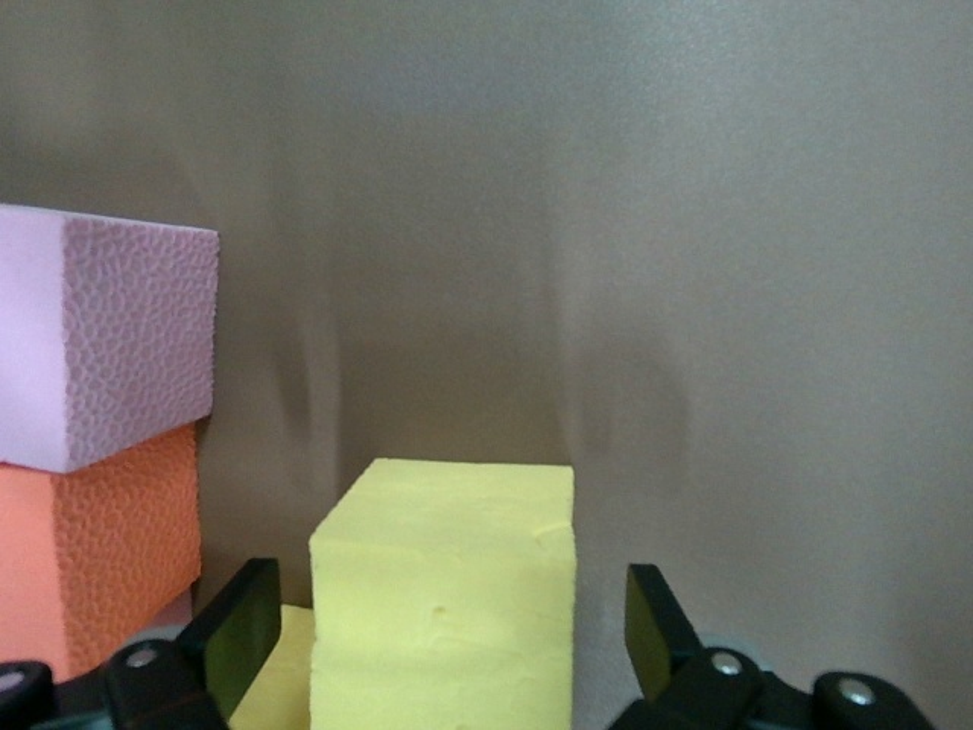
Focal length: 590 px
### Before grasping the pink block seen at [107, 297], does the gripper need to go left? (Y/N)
Y.

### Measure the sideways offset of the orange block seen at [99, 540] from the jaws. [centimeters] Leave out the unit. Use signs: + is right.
-9.4

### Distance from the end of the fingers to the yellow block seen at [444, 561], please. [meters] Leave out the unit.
0.048

